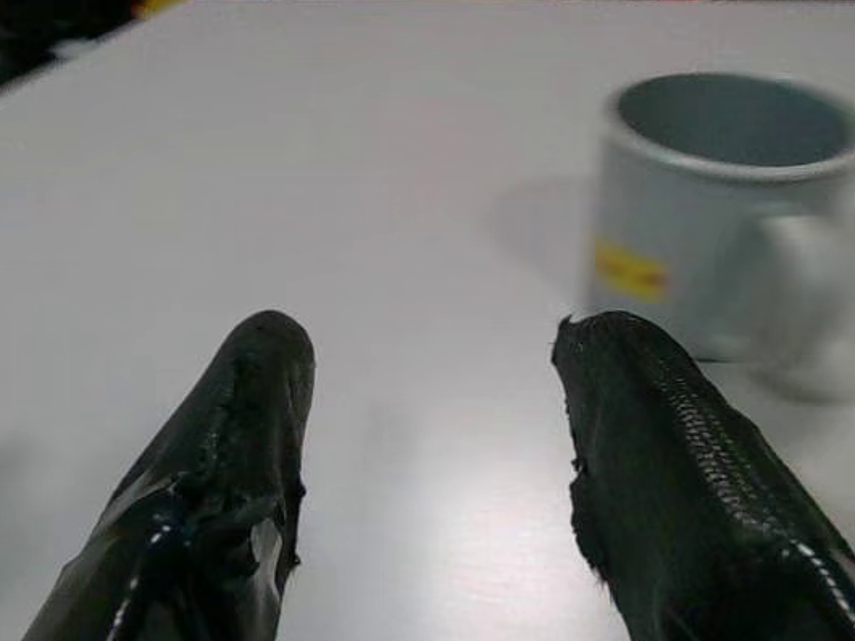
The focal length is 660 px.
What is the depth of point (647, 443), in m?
0.070
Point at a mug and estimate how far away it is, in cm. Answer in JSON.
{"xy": [699, 213], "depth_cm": 19.0}
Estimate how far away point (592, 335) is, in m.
0.090
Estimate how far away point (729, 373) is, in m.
0.224
